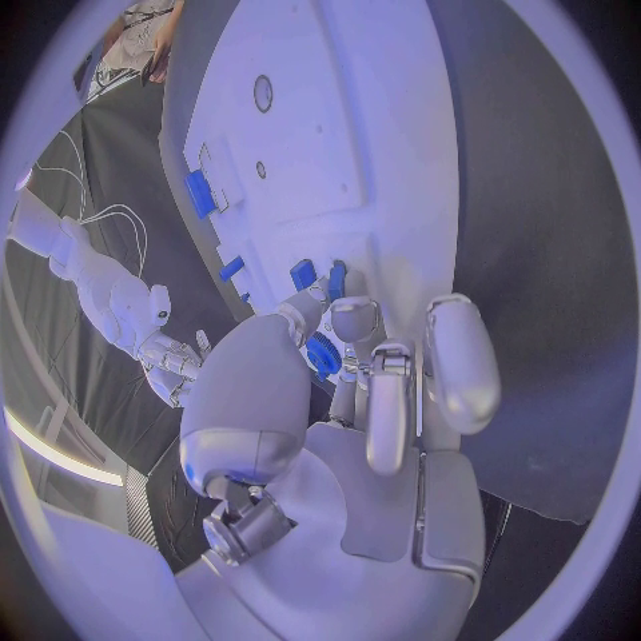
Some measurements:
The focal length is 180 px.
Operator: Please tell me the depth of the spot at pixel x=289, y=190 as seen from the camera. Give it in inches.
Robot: 5 in
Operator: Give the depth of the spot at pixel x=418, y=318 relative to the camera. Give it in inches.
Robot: 5 in
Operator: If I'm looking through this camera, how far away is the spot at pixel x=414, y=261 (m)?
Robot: 0.10 m
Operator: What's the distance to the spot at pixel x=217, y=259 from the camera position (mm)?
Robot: 431 mm
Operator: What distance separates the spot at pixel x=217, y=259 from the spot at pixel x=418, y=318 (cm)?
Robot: 49 cm
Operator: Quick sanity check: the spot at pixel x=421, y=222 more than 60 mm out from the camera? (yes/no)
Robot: yes
